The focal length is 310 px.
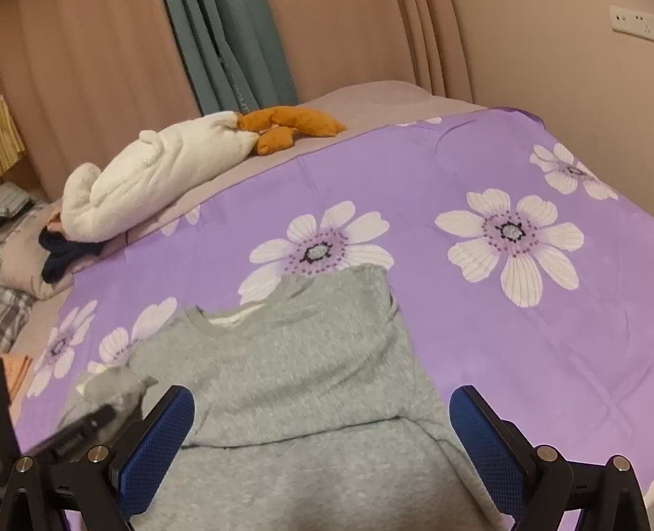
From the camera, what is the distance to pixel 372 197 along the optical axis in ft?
1.812

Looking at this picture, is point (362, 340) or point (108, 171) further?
point (108, 171)

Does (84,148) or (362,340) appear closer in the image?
(362,340)

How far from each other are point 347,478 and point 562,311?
282mm

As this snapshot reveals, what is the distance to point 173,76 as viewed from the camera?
1.064m

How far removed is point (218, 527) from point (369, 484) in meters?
0.135

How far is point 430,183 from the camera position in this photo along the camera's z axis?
0.539 m

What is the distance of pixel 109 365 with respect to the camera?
38.0 cm

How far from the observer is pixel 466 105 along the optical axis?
0.727 meters

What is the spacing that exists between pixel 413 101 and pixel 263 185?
2.173 feet

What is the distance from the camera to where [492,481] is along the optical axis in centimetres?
6.5

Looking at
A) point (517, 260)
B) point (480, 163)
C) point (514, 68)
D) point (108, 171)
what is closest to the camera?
point (517, 260)

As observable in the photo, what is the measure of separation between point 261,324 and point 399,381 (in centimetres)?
18.4

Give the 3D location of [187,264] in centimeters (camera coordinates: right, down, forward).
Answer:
(-26.4, -0.6, 54.8)

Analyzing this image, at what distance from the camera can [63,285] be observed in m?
0.669

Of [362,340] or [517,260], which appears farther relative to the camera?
[517,260]

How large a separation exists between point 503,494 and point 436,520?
0.508 feet

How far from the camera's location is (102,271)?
64.7 centimetres

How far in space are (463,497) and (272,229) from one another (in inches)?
19.71

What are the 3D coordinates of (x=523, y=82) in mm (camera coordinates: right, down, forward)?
(845, -831, 978)

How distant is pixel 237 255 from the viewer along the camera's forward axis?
1.716 feet

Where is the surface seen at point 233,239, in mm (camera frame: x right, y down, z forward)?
(-176, -51, 570)

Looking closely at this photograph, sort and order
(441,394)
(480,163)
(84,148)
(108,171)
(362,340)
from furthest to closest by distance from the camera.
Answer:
(84,148) → (108,171) → (480,163) → (362,340) → (441,394)
